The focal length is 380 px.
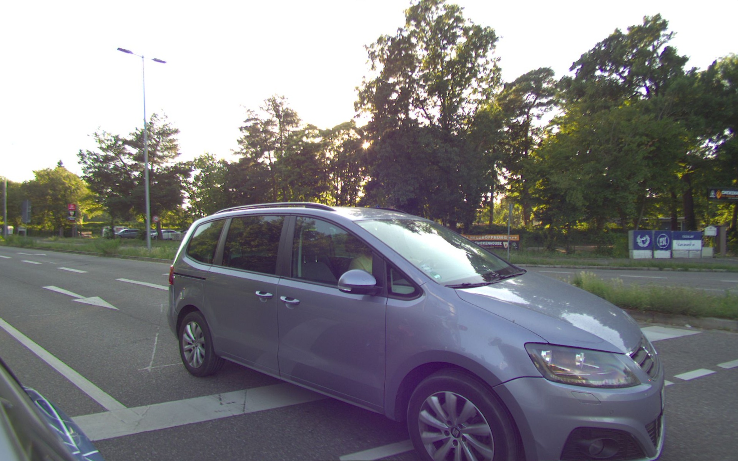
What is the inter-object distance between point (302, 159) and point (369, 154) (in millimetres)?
27598

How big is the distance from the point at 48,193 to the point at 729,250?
91.0 metres

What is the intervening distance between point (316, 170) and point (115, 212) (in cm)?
2457

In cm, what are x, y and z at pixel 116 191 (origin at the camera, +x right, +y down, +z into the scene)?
(-2736, -401, 4252)

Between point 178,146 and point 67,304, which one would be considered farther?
point 178,146

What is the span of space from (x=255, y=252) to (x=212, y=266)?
68 cm

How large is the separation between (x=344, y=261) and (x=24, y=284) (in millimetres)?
11809

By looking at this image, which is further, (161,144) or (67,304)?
(161,144)

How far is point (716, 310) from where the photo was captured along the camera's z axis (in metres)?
5.78

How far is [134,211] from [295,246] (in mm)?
46603

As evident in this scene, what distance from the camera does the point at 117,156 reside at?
43286 mm

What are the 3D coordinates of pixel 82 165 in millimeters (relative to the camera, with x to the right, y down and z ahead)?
(-29965, -6565, 40894)

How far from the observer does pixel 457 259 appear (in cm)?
354

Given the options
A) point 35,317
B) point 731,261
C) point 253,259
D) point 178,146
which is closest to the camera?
point 253,259

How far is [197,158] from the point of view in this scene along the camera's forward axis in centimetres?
7408

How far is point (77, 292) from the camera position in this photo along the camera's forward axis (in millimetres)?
9346

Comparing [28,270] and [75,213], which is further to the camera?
[75,213]

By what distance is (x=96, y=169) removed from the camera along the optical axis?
41417 millimetres

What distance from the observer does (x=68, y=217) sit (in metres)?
69.8

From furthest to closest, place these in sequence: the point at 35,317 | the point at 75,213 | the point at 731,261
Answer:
the point at 75,213, the point at 731,261, the point at 35,317

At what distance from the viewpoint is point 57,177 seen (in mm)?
73293

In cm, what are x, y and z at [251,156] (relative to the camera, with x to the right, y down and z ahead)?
(-1580, -998, 5417)

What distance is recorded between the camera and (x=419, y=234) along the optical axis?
3.87 meters
